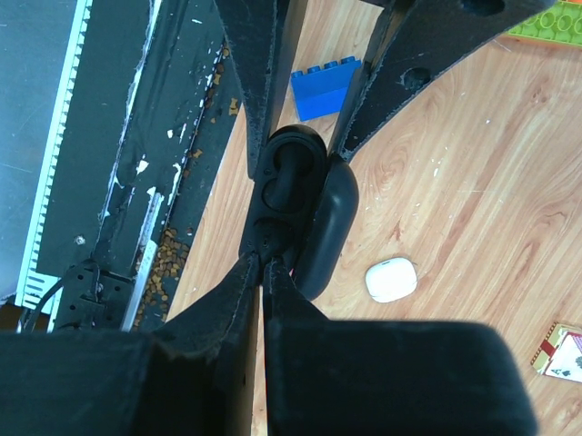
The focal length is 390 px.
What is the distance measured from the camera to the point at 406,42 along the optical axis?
0.093 meters

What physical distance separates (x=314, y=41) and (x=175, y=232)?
24.4 centimetres

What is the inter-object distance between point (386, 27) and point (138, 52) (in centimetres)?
30.9

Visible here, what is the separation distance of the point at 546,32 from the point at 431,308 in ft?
0.992

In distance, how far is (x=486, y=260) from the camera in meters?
0.451

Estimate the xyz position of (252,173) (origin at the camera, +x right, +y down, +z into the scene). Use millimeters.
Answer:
(-16, -19, 162)

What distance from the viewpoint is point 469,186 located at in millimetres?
421

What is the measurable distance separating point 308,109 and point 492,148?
0.203m

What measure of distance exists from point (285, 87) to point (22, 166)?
0.347m

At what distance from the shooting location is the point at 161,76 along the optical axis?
0.358m

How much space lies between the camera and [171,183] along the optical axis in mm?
393

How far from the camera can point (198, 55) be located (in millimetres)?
356

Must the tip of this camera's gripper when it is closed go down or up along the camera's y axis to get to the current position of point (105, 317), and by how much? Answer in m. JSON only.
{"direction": "down", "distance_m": 0.095}

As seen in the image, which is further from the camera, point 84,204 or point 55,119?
point 84,204

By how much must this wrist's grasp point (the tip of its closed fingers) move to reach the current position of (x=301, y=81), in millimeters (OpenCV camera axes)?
(20, -137, 192)

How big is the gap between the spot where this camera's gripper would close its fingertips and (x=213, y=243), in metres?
0.279

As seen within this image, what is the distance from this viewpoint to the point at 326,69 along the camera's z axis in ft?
1.114

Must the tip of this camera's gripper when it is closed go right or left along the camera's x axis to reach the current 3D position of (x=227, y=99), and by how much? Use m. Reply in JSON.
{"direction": "left", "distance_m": 0.051}

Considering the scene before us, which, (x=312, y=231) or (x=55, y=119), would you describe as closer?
(x=312, y=231)

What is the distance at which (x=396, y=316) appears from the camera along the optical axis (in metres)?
0.467

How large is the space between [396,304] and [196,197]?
0.261 metres

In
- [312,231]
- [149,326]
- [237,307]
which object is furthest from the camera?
[149,326]

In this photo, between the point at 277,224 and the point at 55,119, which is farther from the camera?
the point at 55,119

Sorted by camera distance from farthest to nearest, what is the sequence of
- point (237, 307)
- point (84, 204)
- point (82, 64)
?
point (84, 204) → point (82, 64) → point (237, 307)

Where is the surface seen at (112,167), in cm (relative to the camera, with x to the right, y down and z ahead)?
(-17.7, -5.0, 38.0)

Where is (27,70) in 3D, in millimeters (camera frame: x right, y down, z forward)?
(-241, -135, 345)

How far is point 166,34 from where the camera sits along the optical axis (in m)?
0.347
